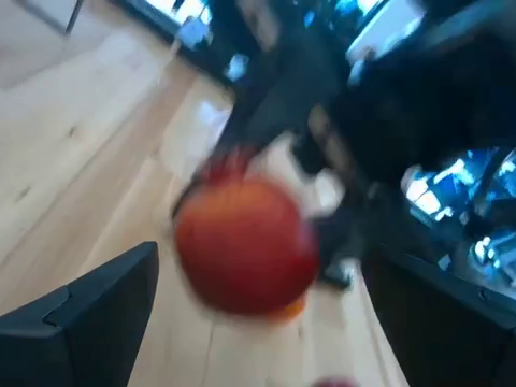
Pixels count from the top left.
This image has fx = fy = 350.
Question: How far away does the red pomegranate at [246, 245] sit from the point where this was shot? Report lengths in cm. Don't use digits.
Answer: Ten centimetres.

